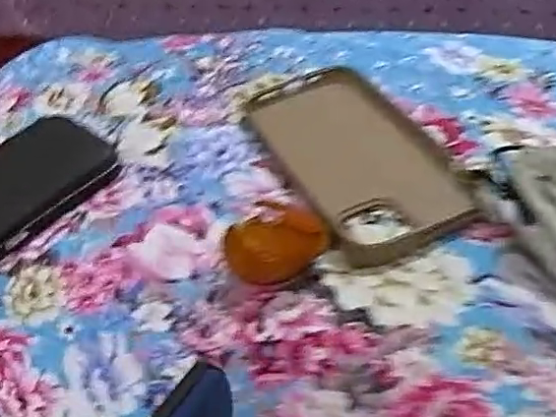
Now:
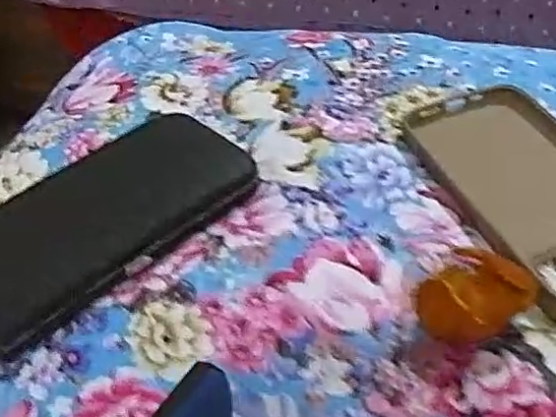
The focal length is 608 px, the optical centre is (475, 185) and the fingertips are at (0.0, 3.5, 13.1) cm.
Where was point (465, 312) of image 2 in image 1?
[255, 252]
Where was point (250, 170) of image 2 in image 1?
[111, 156]
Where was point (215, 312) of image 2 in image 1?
[71, 271]
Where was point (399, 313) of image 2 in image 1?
[216, 262]
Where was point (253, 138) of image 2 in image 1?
[120, 131]
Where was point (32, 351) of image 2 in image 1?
out of view
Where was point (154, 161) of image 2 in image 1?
[33, 155]
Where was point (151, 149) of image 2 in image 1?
[30, 145]
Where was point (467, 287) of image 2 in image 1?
[262, 232]
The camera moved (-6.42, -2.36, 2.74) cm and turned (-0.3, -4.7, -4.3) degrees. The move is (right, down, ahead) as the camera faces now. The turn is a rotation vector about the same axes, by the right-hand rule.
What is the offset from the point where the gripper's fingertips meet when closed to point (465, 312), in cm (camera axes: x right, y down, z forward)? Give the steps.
Same point in image 1: (255, 252)
Lens distortion: too large to triangulate
Depth by eye ≈ 20.4 cm
Right of the camera = (x - centre x) * depth / focal length = (465 - 475) * 20.4 / 608 = -0.3 cm
Down from the camera = (y - centre y) * depth / focal length = (312 - 185) * 20.4 / 608 = 4.3 cm
From the fingertips = (right, down, depth) - fingertips = (-0.3, 4.3, 20.4) - (0.0, 3.5, 13.1) = (-0.3, 0.8, 7.3) cm
Between the fingers? no
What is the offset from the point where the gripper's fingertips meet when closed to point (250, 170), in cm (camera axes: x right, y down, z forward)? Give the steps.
Same point in image 1: (111, 156)
Lens distortion: too large to triangulate
Depth by eye ≈ 26.7 cm
Right of the camera ≈ -10.4 cm
Down from the camera ≈ -0.7 cm
From the fingertips = (right, down, depth) - fingertips = (-10.4, -0.7, 26.7) - (0.0, 3.5, 13.1) = (-10.4, -4.2, 13.6) cm
Between the fingers? no
